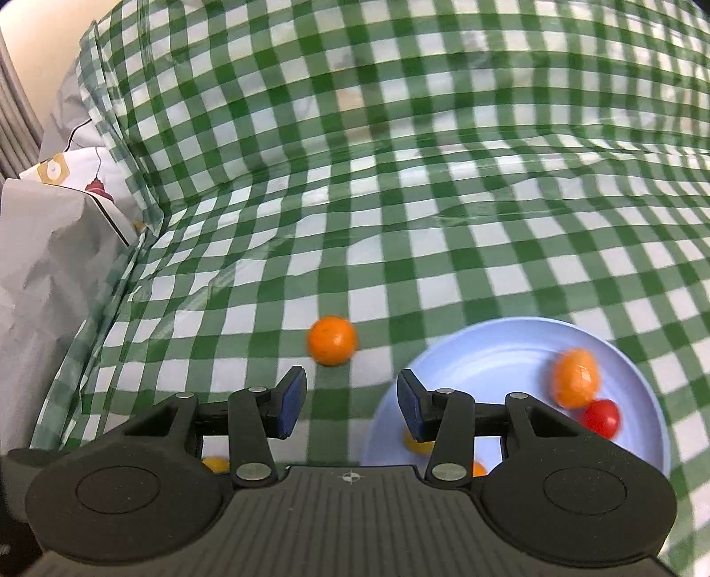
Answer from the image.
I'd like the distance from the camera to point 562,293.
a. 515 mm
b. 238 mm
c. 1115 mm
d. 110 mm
b
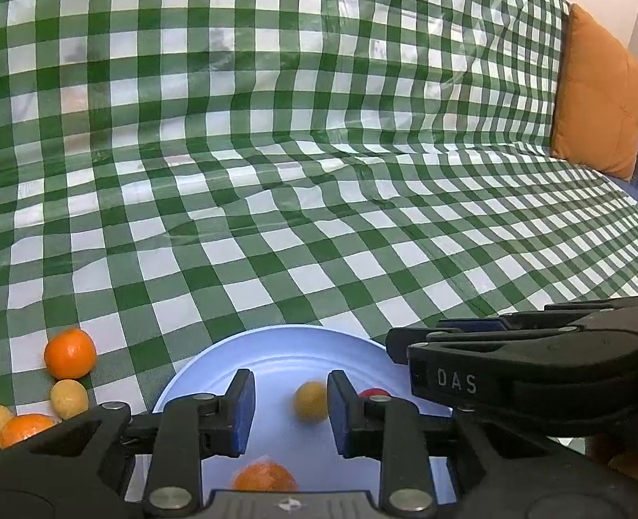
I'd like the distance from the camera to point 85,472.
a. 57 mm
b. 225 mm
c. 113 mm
a
